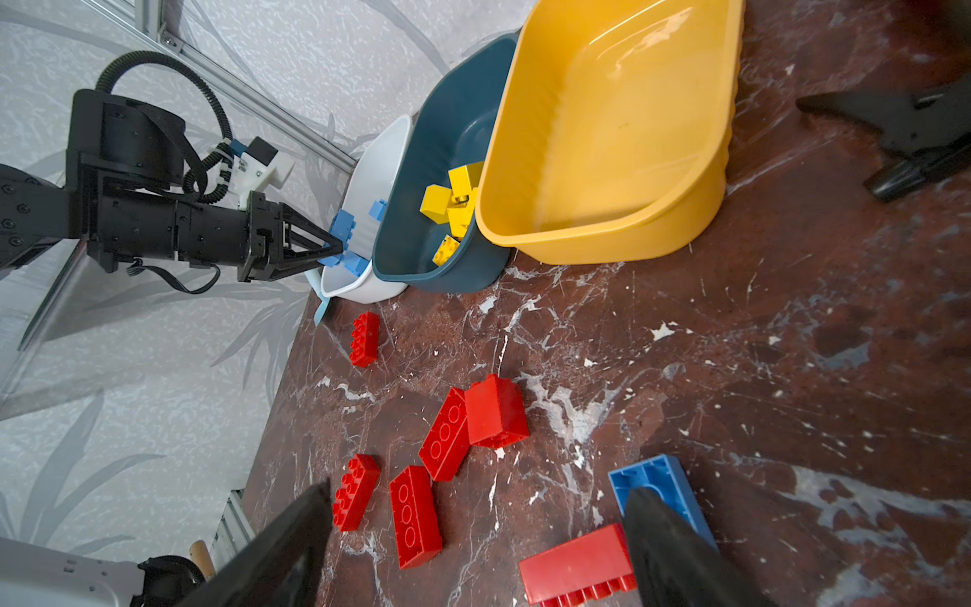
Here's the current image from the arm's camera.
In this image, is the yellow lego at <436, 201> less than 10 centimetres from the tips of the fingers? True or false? false
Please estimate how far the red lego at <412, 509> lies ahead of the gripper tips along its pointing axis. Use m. 0.121 metres
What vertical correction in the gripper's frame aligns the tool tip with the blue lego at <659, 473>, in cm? 5.9 centimetres down
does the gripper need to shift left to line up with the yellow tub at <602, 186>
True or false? false
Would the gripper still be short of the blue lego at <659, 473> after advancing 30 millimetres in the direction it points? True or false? true
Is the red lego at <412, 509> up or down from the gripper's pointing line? down
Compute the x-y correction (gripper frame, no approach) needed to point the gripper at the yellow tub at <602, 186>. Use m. 0.106 metres to the right / 0.045 metres up
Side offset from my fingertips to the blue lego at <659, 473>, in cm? 9.5 centimetres to the right
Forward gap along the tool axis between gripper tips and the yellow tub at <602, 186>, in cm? 21.9 centimetres
